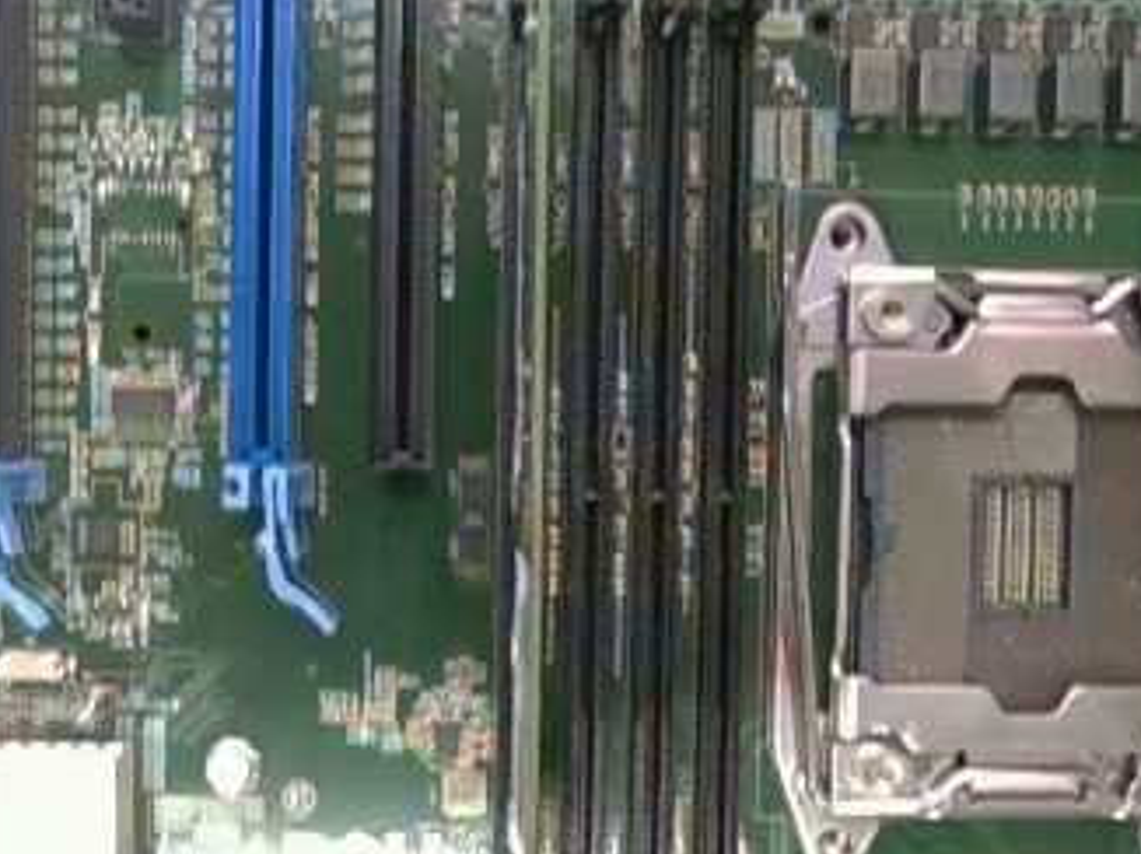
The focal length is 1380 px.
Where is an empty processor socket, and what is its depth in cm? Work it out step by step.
Pixel: (1023, 540)
Opposite edges: (1030, 819), (1046, 270)
Size in the image = √((1046 - 1030)² + (819 - 270)²) = 549 px
Actual size ≈ 8.5 cm
Distance from the camera = focal length × actual size / size in the image = 1380 × 8.5 / 549 = 21.4 cm
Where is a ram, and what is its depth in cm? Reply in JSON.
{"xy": [523, 404], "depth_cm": 21.1}
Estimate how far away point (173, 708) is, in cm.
21.2
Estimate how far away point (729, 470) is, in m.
0.211
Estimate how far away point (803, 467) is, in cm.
21.2
